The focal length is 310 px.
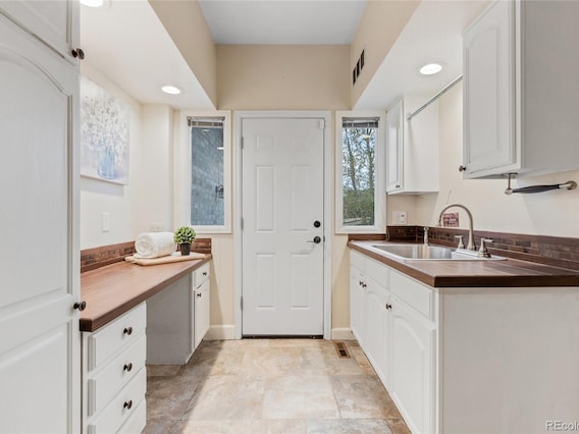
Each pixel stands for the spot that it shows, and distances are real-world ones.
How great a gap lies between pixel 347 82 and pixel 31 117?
2.60m

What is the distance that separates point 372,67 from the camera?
2.15 metres

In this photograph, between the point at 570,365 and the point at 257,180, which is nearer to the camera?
the point at 570,365

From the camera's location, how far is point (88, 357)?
3.36 feet

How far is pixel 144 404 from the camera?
1.43 m

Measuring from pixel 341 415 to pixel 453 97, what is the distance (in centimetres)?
225

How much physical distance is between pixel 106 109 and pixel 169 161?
2.45ft

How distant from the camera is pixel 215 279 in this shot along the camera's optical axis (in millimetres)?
2835

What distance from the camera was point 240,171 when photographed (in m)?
2.81

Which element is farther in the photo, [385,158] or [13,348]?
[385,158]

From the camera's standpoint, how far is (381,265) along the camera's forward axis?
1.88 metres

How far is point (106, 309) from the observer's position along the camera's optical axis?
1102 mm

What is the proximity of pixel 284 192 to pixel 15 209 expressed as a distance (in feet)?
7.20

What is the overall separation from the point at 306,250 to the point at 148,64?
1.89 m

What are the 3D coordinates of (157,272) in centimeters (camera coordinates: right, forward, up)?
(-80, 183, -33)

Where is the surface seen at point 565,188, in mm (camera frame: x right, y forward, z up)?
(1136, 1277, 116)

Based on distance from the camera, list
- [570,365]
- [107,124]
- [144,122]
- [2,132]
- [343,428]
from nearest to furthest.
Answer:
[2,132] < [570,365] < [343,428] < [107,124] < [144,122]

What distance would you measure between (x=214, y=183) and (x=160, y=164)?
0.49 metres

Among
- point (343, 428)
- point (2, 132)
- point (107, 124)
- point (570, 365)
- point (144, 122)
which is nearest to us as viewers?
point (2, 132)

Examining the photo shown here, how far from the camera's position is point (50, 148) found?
85 cm

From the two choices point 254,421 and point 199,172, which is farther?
point 199,172

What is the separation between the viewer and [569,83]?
3.89 feet

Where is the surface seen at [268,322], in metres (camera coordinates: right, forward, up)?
(-0.20, 2.85, -0.98)
